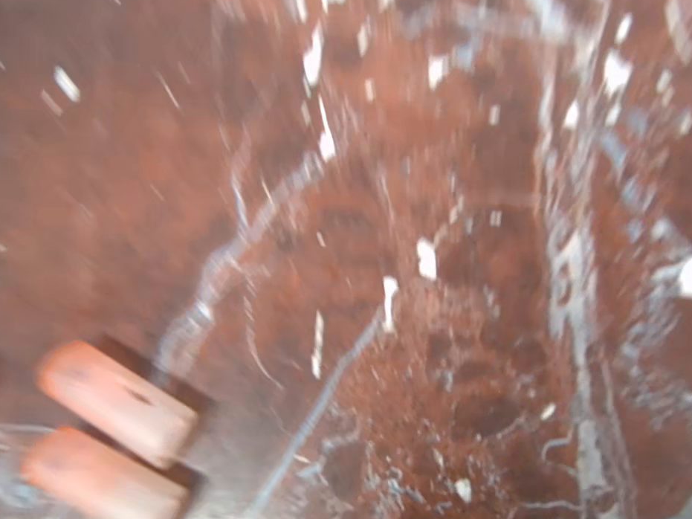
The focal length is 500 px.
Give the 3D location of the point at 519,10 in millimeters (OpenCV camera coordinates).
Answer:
(48, -63, 145)

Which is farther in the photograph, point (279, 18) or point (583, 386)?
point (279, 18)

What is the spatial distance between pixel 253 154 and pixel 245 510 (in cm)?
9.1

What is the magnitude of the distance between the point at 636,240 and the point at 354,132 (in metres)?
0.08

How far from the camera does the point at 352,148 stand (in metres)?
0.14

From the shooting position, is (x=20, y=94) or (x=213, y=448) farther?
(x=20, y=94)

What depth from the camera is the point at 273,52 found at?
0.15 meters

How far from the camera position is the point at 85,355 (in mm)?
131

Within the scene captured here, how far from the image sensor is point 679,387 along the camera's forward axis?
11.8 centimetres

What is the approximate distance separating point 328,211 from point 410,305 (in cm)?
3.3

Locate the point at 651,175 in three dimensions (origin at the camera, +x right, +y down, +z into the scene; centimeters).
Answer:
(7.9, -2.0, 13.0)

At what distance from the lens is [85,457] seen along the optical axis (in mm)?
124

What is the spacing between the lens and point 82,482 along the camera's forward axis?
0.396ft

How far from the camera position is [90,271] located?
145 millimetres

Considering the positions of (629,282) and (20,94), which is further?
(20,94)

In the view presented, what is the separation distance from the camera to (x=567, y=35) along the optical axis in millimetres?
142

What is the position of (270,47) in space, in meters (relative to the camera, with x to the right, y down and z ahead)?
(-0.022, -0.056, 0.153)

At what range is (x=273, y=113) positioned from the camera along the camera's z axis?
0.15 m

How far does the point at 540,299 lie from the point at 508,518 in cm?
5.2

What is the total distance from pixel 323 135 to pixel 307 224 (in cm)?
2.4
